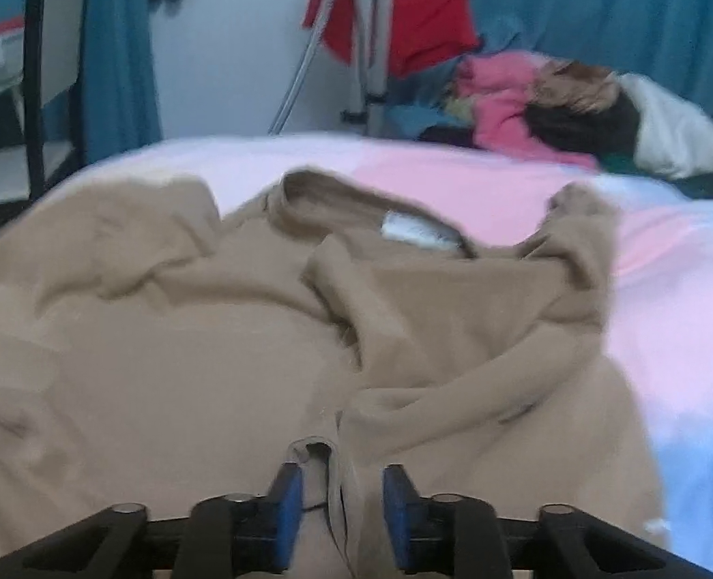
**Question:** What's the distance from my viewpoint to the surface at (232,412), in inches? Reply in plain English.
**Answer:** The estimated depth of the surface at (232,412) from the camera is 8 in.

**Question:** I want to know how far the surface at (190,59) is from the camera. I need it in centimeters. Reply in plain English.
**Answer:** The surface at (190,59) has a depth from the camera of 138 cm.

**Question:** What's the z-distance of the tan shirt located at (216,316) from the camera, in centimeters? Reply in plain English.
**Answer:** The tan shirt located at (216,316) appears at a camera distance of 25 cm.

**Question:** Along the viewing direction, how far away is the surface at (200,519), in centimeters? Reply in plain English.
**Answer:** From the lens, the surface at (200,519) is about 8 cm away.

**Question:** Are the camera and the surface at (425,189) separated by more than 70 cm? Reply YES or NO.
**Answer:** NO.

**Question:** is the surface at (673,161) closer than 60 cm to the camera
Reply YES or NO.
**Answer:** NO.

